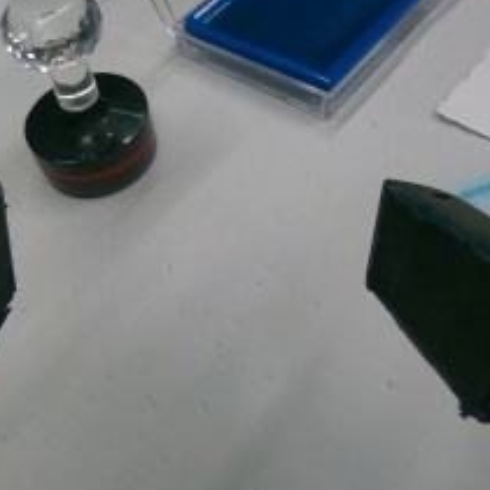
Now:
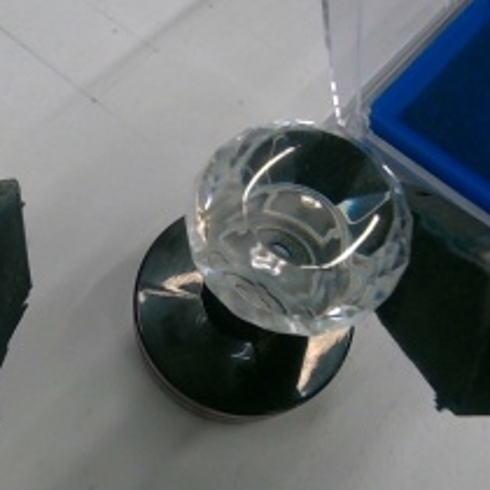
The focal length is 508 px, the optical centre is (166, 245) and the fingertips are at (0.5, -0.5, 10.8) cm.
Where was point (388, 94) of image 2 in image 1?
[200, 12]
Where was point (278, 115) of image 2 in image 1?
[148, 48]
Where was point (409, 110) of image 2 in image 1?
[214, 18]
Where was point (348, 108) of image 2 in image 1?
[179, 27]
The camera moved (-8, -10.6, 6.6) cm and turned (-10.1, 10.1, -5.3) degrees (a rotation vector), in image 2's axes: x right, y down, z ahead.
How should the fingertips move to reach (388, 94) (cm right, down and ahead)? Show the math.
Match in image 1: (200, 12)
Lens distortion: small
Corrected for the turn = (200, 12) rotated by (10.1, -10.1, 5.3) degrees = (137, -107)
Disparity in x = 137 - 388 = -251 px
Pixels from centre = 137 - 166 = -29 px
Depth = (focal length × move right - pixels from centre × move ahead) / disparity = (508 × (-8) - (-29) × 6.6) / (-251) = (-4064 - (-191.4)) / (-251) = -3872.6 / (-251) = 15.4 cm
Right of the camera = (x - centre x) × depth / focal length = (388 - 166) × 15.4 / 508 = 6.7 cm
Down from the camera = (y - centre y) × depth / focal length = (94 - 245) × 15.4 / 508 = -4.6 cm
From the fingertips = (right, down, depth) - fingertips = (6.7, -4.6, 15.4) - (0.5, -0.5, 10.8) = (6.2, -4.1, 4.6) cm
Between the fingers? no
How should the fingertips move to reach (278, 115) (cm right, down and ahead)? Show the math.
Match in image 1: (148, 48)
Lens distortion: small
Corrected for the turn = (148, 48) rotated by (10.1, -10.1, 5.3) degrees = (76, -75)
Disparity in x = 76 - 278 = -202 px
Pixels from centre = 76 - 166 = -90 px
Depth = (focal length × move right - pixels from centre × move ahead) / disparity = (508 × (-8) - (-90) × 6.6) / (-202) = (-4064 - (-594)) / (-202) = -3470 / (-202) = 17.2 cm
Right of the camera = (x - centre x) × depth / focal length = (278 - 166) × 17.2 / 508 = 3.8 cm
Down from the camera = (y - centre y) × depth / focal length = (115 - 245) × 17.2 / 508 = -4.4 cm
From the fingertips = (right, down, depth) - fingertips = (3.8, -4.4, 17.2) - (0.5, -0.5, 10.8) = (3.3, -3.9, 6.4) cm
Between the fingers? no
